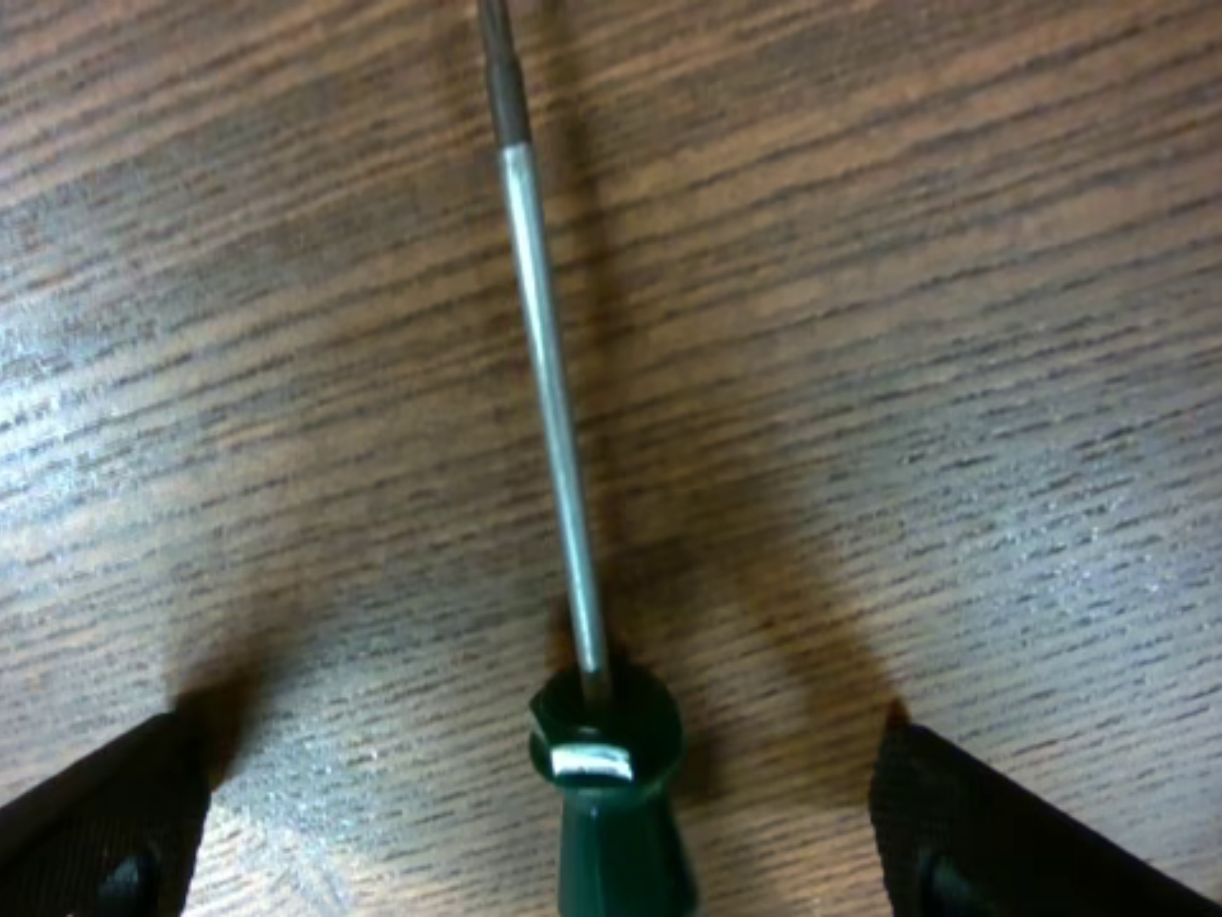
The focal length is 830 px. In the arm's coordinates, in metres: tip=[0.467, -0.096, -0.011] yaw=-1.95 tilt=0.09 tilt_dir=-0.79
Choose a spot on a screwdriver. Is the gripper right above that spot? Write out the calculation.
Screwdriver: at (604, 739)
Spot straight below the gripper: (535, 759)
Error right in the picture ≈ 0.007 m
Error up in the picture ≈ 0.009 m
Picture right, in the arm's axes = (cos(yaw), sin(yaw)) = (cos(-1.95), sin(-1.95)) = (-0.370, -0.929)
Picture up, in the arm's axes = (-sin(yaw), cos(yaw)) = (0.929, -0.370)
Move = error right · picture right + error up · picture up = 0.007 · (-0.370, -0.929) + 0.009 · (0.929, -0.370) = (0.006, -0.010) m
Goal = tip + move = (0.467, -0.096) + (0.006, -0.010) = (0.473, -0.106) m
Distance to move = √(0.006² + (-0.010)²) = 0.012 m
Lined up (within 0.02 m)? 0.012 < 0.02, so yes
